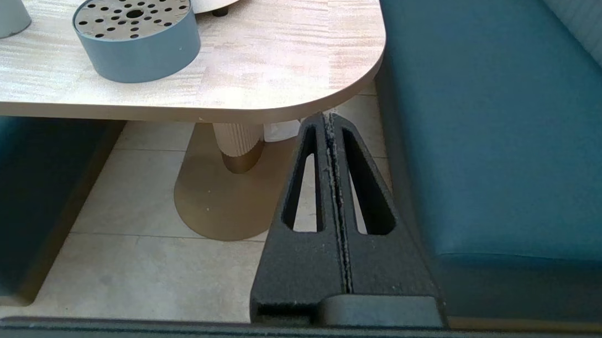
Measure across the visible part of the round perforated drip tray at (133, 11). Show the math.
True size ≈ 11.6 cm
Edge pixels: (74, 22), (190, 2)
Apparent size = √((190 - 74)² + (22 - 2)²) = 118 px
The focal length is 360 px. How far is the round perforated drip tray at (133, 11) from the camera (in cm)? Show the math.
Depth = focal length × true size / apparent size = 360 × 11.6 / 118 = 35.4 cm
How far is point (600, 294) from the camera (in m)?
0.638
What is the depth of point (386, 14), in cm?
102.5
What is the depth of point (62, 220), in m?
0.988
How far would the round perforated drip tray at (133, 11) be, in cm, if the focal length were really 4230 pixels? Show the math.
Depth = focal length × true size / apparent size = 4230 × 11.6 / 118 = 415.8 cm
